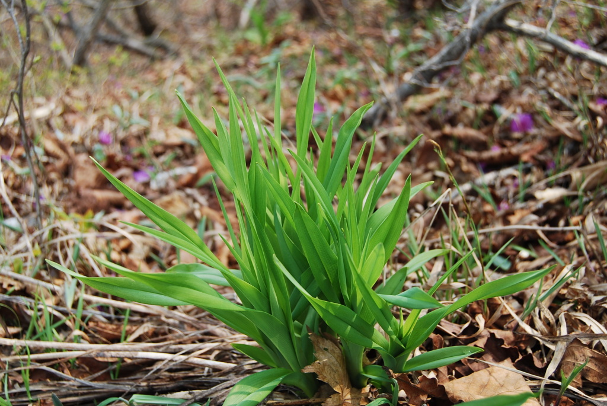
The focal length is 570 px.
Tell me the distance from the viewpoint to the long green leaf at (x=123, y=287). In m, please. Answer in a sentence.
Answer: The depth is 0.461m.
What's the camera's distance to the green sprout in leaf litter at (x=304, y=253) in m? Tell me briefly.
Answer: Roughly 0.497m.
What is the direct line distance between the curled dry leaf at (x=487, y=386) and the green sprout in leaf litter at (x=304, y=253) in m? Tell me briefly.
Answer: Best guess: 0.204m.
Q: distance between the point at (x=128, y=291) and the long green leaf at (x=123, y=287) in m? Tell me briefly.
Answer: ~0.005m
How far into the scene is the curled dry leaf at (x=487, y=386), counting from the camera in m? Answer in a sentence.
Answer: Its depth is about 0.510m.
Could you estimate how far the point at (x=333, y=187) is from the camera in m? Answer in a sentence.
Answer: The point at (x=333, y=187) sits about 0.513m away.
